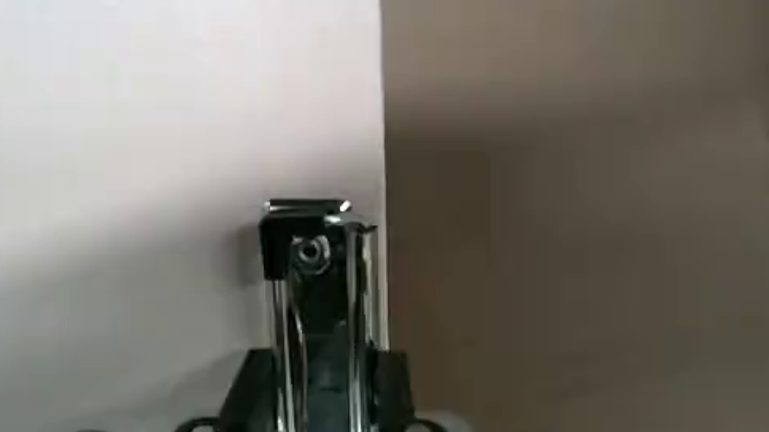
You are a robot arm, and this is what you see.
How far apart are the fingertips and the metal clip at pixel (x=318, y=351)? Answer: The fingertips are 1.1 cm from the metal clip at pixel (x=318, y=351).
